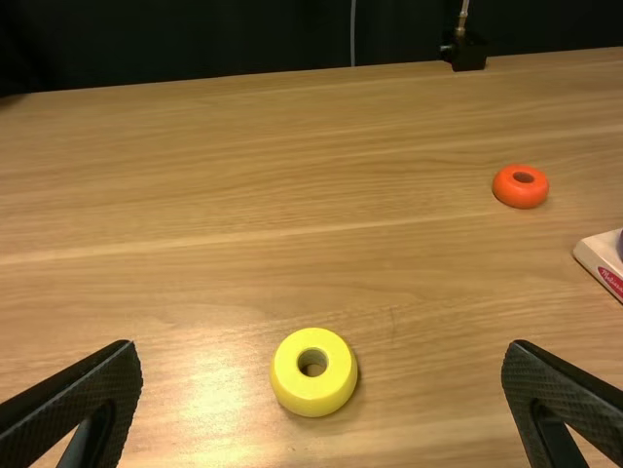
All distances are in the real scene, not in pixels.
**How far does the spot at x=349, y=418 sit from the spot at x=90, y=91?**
~58.1cm

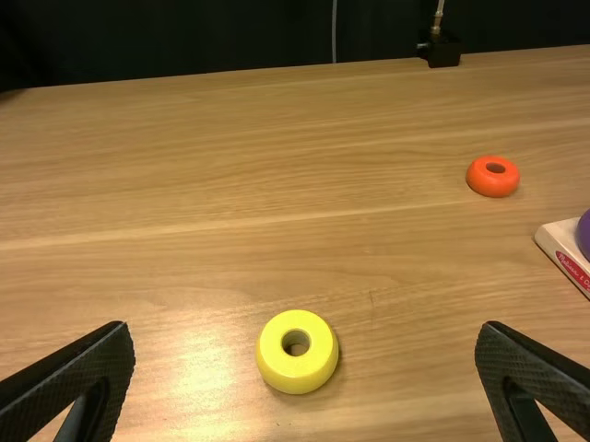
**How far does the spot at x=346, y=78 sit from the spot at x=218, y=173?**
~27.3cm

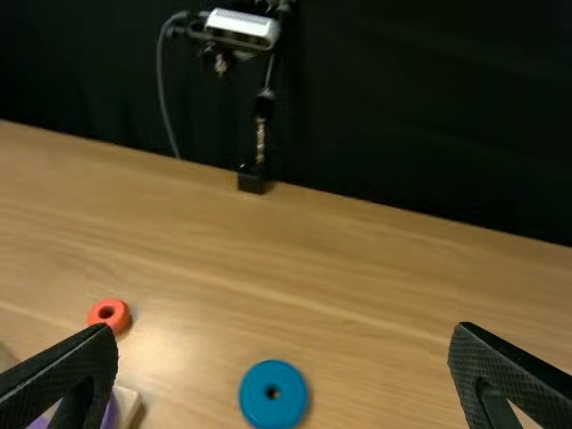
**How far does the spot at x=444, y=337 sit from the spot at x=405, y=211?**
~23.0cm

